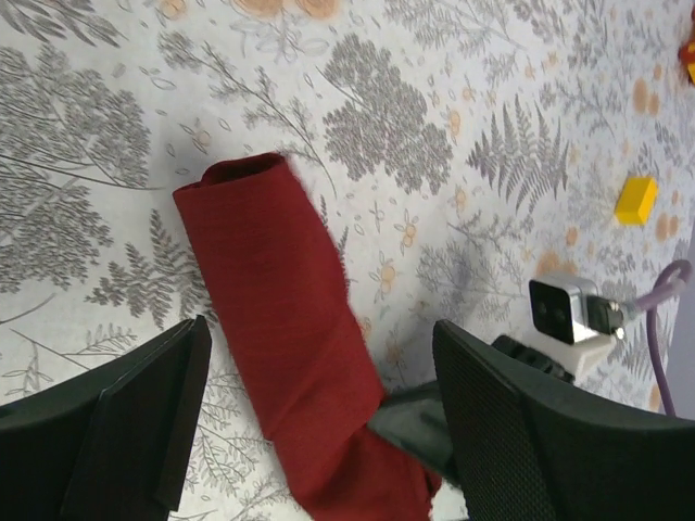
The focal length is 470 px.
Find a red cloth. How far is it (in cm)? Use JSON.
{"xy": [266, 254], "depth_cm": 23.2}
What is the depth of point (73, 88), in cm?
20.7
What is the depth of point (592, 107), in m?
0.474
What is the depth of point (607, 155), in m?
0.505
